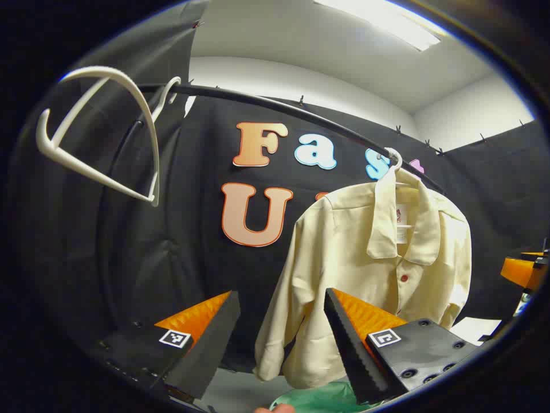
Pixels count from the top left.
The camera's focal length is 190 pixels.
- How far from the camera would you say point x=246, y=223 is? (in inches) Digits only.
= 30.1
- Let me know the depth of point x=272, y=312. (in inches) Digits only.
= 12.6
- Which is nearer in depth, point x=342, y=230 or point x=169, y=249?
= point x=342, y=230
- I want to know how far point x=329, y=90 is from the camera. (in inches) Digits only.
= 59.6
